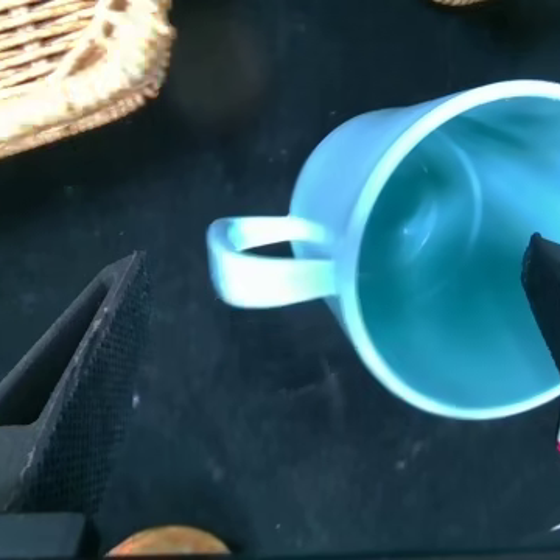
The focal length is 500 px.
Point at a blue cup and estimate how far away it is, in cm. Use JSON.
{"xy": [493, 249], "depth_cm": 16.0}
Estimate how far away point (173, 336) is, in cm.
19.6
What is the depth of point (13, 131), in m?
0.111
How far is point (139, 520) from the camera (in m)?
0.212
